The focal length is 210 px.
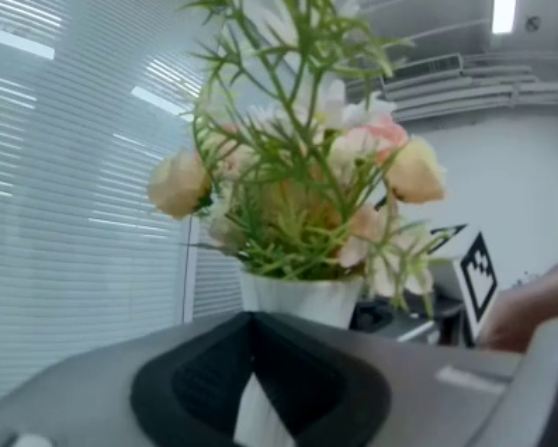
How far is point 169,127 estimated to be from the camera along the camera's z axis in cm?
57.2

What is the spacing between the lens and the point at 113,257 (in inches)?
17.39

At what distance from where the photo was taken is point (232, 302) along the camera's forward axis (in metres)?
0.797

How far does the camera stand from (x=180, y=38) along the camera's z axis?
576 millimetres

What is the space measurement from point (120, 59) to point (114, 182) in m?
0.384

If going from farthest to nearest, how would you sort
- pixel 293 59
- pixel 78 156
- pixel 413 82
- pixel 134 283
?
pixel 413 82 → pixel 293 59 → pixel 134 283 → pixel 78 156

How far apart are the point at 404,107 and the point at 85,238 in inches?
115.46

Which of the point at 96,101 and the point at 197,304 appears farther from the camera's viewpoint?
the point at 197,304

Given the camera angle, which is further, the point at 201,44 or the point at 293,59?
the point at 293,59

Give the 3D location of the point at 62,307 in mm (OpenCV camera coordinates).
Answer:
(-497, 212, 327)

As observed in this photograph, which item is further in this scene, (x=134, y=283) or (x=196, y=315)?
(x=196, y=315)

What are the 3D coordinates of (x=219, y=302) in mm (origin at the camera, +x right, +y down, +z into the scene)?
(-213, 301, 747)

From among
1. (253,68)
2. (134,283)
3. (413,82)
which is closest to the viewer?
(134,283)

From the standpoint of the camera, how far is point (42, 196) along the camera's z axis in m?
0.294

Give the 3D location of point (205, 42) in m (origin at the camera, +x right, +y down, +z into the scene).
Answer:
(-0.278, -0.762, 0.676)

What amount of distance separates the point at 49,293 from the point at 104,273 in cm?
14.5

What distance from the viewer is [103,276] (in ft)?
1.372

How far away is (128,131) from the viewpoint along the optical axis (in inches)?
18.28

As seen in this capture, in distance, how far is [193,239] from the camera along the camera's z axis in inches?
25.31

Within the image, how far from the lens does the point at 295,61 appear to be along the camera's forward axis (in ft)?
4.394

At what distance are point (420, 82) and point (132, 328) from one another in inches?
124.68

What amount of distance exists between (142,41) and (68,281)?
0.761m

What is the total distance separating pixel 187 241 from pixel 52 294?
1.338 feet
